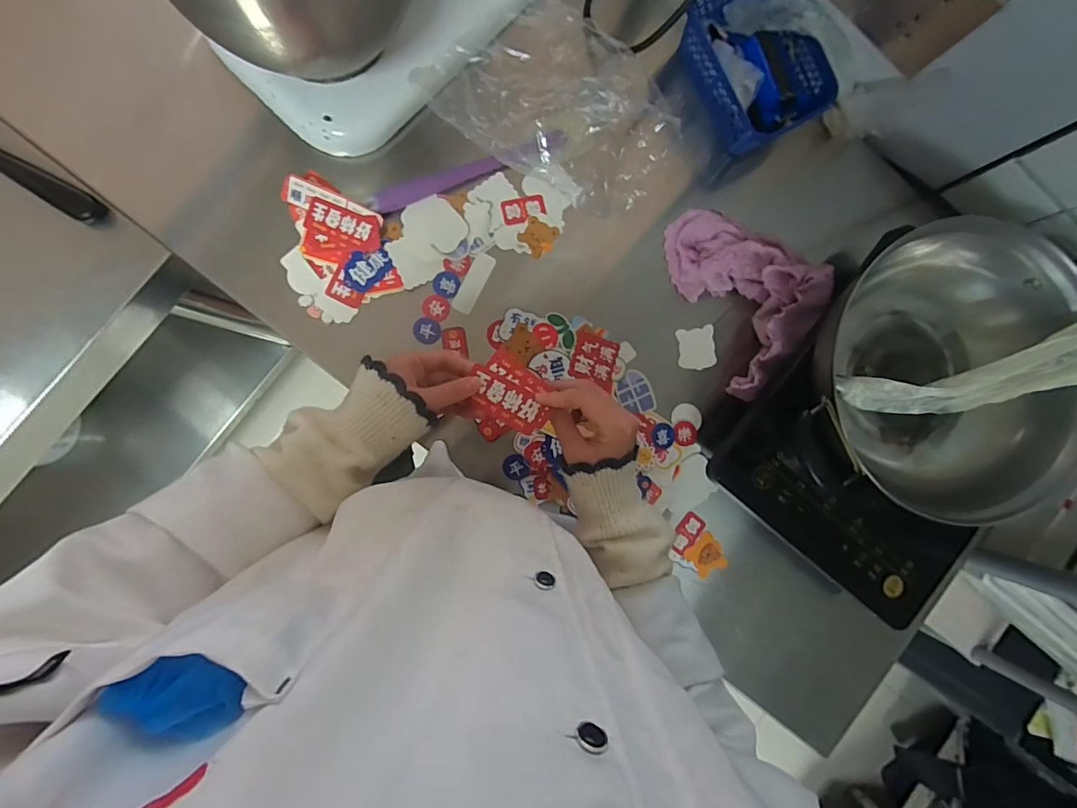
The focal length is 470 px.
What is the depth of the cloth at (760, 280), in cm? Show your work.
Edges: (665, 229), (828, 305)
Physical size ≈ 20.2 cm
Size in pixels = √((828 − 665)² + (305 − 229)²) = 180 px
Distance from the camera = focal length × physical size / size in pixels = 470 × 20.2 / 180 = 52.7 cm
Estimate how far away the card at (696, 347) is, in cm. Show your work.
Edges: (696, 327), (696, 370)
Physical size ≈ 5.0 cm
Size in pixels = 370 − 327 = 43 px
Distance from the camera = focal length × physical size / size in pixels = 470 × 5.0 / 43 = 54.7 cm
